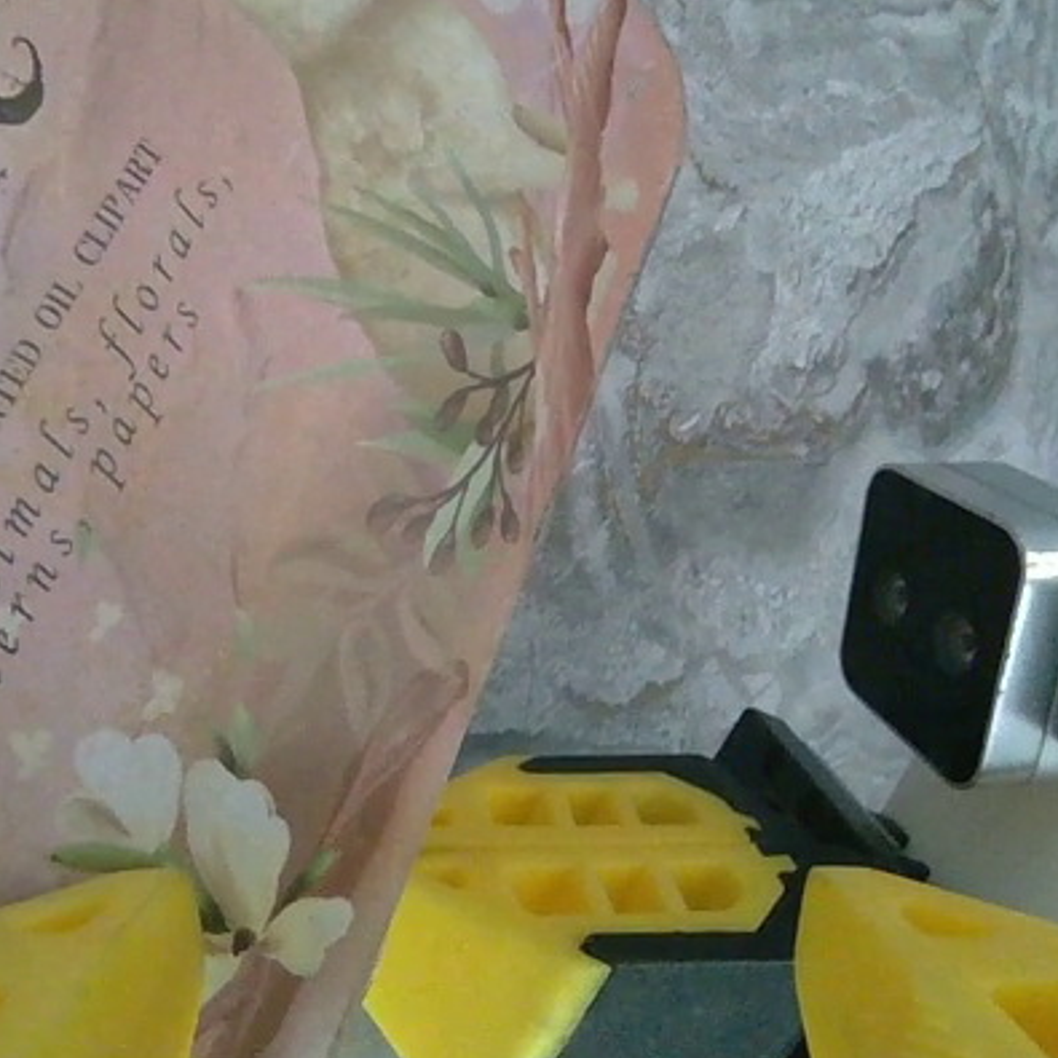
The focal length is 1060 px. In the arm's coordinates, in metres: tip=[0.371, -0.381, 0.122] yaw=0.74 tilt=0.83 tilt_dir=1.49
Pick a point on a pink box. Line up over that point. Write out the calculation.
Pink box: at (70, 424)
Going straight down, the gripper lands at: (377, 883)
Gap right in the picture: about -0.032 m
Gap up in the picture: about 0.045 m
Picture right, in the arm's axes = (cos(yaw), sin(yaw)) = (cos(0.74), sin(0.74)) = (0.738, 0.674)
Picture up, in the arm's axes = (-sin(yaw), cos(yaw)) = (-0.674, 0.738)
Move = gap right * picture right + gap up * picture up = -0.032 * (0.738, 0.674) + 0.045 * (-0.674, 0.738) = (-0.054, 0.012) m
Goal = tip + move = (0.371, -0.381) + (-0.054, 0.012) = (0.317, -0.369) m
Distance to move = sqrt((-0.054)^2 + 0.012^2) = 0.055 m
Lined up to begin with (within 0.02 m)? 0.055 >= 0.02, so no
